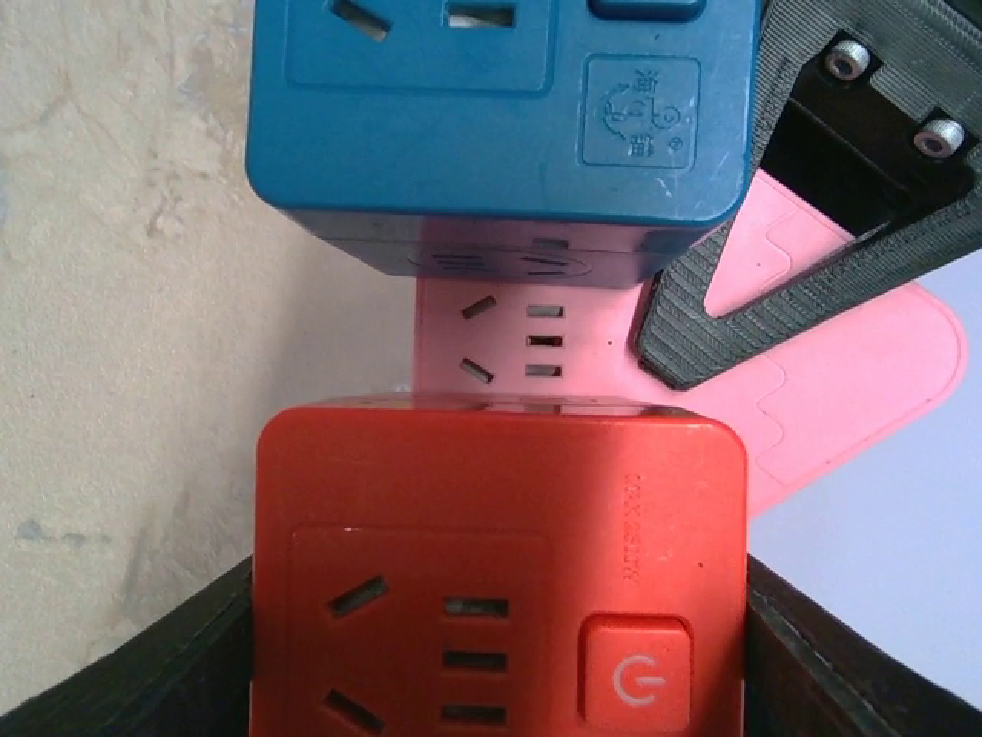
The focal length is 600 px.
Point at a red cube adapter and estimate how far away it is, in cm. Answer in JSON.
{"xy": [488, 567], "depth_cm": 6.9}
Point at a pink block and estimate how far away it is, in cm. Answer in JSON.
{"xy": [806, 406], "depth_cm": 13.1}
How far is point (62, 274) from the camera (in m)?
0.182
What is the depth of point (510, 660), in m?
0.069
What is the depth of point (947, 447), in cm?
48.5
